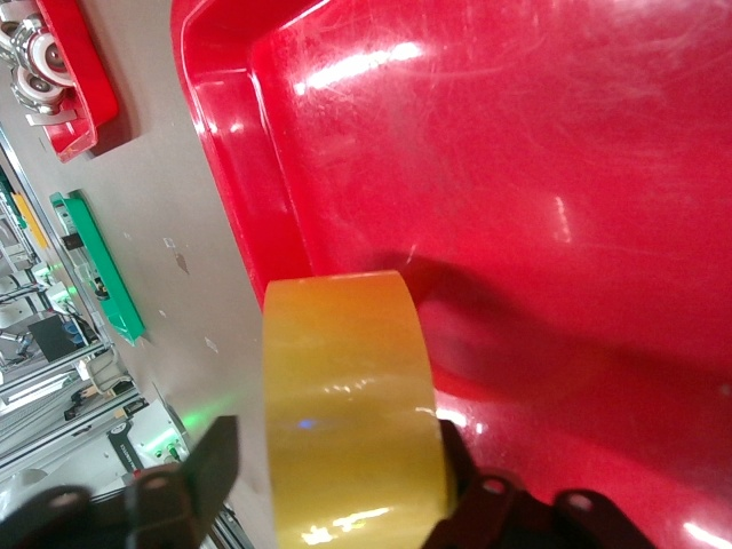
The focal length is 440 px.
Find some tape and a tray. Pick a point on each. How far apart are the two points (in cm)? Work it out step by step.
Tape: pixel (344, 399), depth ≈ 12.4 cm
Tray: pixel (573, 173), depth ≈ 12.3 cm
Gap in the image plane ≈ 9.0 cm
Depth gap = 12.4 - 12.3 = 0.1 cm
Distance = √(gap in the image plane² + depth gap²) = √(9.0² + 0.1²) = 9.0 cm
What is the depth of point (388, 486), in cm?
12.1
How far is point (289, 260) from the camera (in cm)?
25.3
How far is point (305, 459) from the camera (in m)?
0.121
